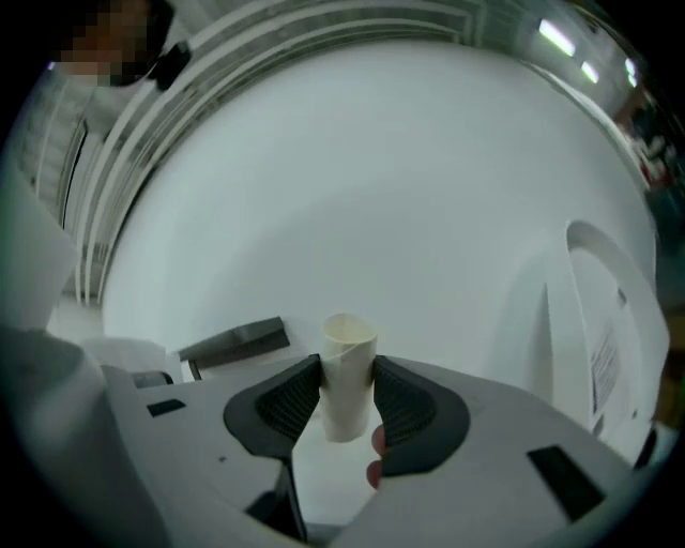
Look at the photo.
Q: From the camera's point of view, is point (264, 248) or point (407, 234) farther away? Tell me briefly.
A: Point (264, 248) lies farther out.
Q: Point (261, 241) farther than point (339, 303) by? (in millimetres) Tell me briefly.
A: Roughly 39 millimetres farther from the camera.
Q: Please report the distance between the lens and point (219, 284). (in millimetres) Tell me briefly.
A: That's 282 millimetres.
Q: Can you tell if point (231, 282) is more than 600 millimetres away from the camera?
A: no
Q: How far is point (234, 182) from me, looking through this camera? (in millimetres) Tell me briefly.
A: 303 millimetres or so.
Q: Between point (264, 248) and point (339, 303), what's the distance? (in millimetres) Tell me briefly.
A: They're about 170 millimetres apart.
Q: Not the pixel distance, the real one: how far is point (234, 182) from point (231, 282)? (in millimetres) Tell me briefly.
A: I'd say 234 millimetres.
